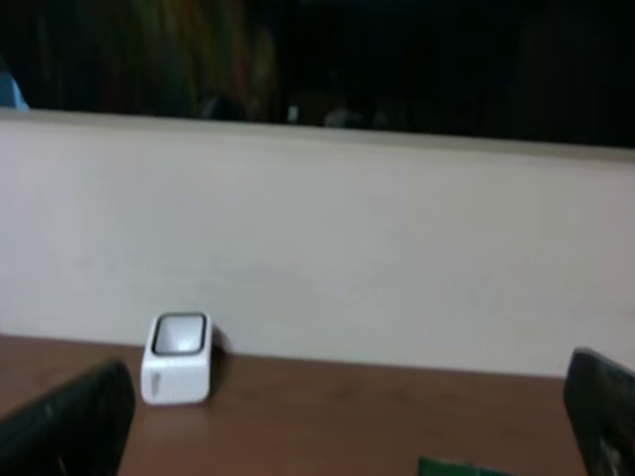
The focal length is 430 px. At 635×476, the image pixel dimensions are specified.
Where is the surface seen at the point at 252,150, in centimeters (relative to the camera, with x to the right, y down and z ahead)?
(-9.4, -12.8, 63.2)

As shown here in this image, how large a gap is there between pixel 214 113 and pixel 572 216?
1.796 ft

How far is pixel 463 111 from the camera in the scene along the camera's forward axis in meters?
0.592

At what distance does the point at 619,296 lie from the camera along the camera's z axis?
2.127ft

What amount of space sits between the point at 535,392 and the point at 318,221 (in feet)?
1.410

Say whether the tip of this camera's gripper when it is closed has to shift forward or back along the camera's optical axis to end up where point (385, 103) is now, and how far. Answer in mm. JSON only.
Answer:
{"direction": "forward", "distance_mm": 504}

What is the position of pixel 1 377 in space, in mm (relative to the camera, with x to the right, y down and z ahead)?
(-459, 204, 648)

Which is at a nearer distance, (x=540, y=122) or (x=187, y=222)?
(x=540, y=122)

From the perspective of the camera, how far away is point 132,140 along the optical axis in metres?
0.643

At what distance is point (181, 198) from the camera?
66.2 centimetres

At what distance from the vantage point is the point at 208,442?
0.534 metres

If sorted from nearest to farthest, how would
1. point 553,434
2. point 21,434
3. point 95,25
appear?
1. point 21,434
2. point 553,434
3. point 95,25

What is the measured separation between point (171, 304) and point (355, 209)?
1.116ft

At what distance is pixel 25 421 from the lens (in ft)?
0.232

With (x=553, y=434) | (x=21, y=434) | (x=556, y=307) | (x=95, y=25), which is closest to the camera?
(x=21, y=434)

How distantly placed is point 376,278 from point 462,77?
31.9 centimetres

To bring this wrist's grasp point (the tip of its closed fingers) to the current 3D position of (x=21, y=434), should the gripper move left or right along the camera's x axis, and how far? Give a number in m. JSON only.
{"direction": "left", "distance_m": 0.050}

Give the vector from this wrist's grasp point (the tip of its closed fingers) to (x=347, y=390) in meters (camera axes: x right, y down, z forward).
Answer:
(0.040, 0.195, 0.549)

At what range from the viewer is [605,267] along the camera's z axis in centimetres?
63.7

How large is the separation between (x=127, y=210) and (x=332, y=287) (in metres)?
0.338

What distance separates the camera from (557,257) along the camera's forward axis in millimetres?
638

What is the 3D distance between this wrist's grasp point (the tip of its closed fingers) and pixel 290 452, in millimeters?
485

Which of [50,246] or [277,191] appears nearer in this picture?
[277,191]

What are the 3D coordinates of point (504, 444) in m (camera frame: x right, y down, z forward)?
(0.243, 0.269, 0.541)

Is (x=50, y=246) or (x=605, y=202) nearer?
(x=605, y=202)

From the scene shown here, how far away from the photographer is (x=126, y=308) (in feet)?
2.381
